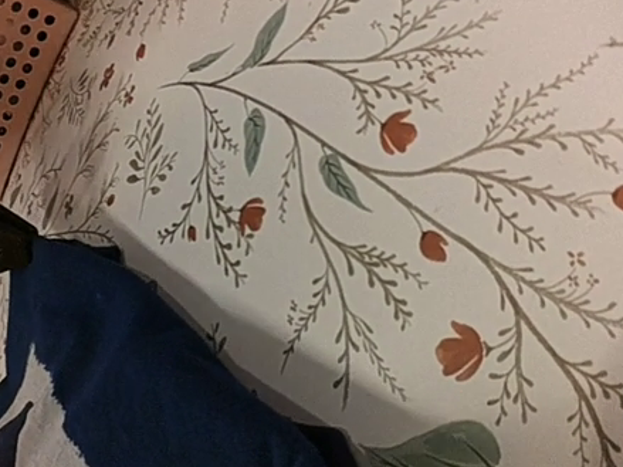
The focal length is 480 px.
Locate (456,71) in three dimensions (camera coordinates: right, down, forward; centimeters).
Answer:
(3.5, -4.0, 11.1)

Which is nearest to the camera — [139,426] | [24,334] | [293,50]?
[139,426]

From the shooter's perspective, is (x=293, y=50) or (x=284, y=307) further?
(x=293, y=50)

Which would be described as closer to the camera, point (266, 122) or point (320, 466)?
point (320, 466)

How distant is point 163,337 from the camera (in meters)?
0.14

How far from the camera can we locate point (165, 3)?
229mm

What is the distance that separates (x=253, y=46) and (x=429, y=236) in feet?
0.34

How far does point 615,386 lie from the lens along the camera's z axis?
75mm

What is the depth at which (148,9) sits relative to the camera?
0.799 ft

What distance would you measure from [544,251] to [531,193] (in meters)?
0.01

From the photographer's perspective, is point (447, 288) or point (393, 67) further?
point (393, 67)

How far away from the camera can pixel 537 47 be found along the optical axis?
3.86 inches

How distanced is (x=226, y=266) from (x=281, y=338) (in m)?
0.03

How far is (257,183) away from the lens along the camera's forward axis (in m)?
0.15

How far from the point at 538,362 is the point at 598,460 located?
0.02 meters

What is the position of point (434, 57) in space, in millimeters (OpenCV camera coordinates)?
(31, -45, 116)

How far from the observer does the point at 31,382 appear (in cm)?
17.8

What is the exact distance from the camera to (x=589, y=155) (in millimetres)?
87

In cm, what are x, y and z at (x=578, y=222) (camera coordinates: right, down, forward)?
(5.3, -0.3, 8.6)

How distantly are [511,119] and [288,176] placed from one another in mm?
66

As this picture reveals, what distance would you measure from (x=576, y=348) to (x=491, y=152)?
4.6 centimetres

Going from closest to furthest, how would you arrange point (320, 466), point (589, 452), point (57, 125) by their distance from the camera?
1. point (589, 452)
2. point (320, 466)
3. point (57, 125)

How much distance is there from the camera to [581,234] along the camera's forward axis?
0.09 metres
